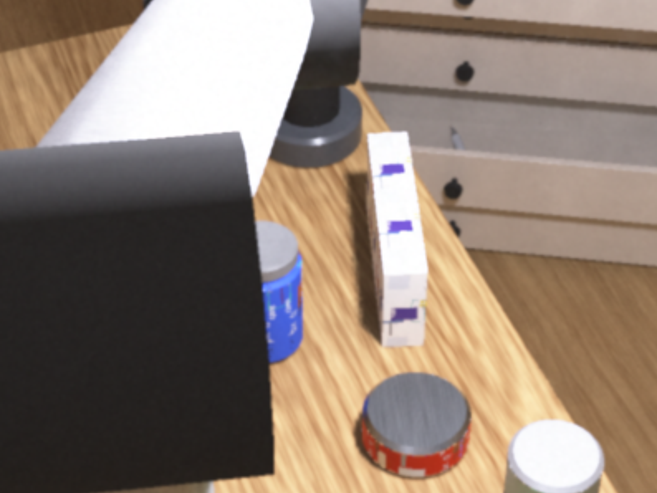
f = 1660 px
Operator: Distance from the box @ [396, 240] to the point at [523, 440] in m?
Robot: 0.26
Operator: Range to the box @ [396, 240] in m?
Robot: 1.35
Operator: the depth at the point at [141, 40] in m?
Robot: 0.66
Operator: Report the point-to-point distance between the point at [510, 267] and the point at [424, 267]. (Unit: m)
Robot: 1.20
Operator: What's the camera depth reading for the point at [161, 146] in m?
Robot: 0.48
